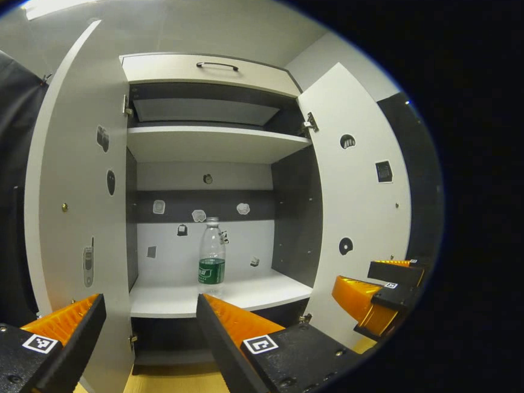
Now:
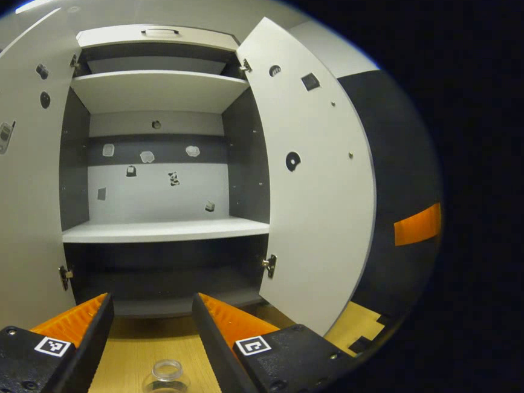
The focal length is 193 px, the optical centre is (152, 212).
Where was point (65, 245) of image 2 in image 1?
[132, 318]
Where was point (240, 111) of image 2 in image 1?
[296, 169]
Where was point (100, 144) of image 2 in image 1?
[150, 200]
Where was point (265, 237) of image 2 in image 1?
[305, 301]
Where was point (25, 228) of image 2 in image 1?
[110, 334]
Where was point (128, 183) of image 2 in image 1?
[179, 242]
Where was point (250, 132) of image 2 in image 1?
[304, 197]
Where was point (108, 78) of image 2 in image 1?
[164, 133]
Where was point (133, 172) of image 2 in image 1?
[184, 230]
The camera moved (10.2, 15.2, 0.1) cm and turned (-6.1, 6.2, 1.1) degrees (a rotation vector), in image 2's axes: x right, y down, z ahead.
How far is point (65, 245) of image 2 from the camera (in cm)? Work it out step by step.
Match in image 1: (132, 318)
Lens distortion: too large to triangulate
Depth ≈ 37.9 cm
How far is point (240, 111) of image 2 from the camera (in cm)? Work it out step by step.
Match in image 1: (296, 169)
Lens distortion: too large to triangulate
Depth ≈ 48.1 cm
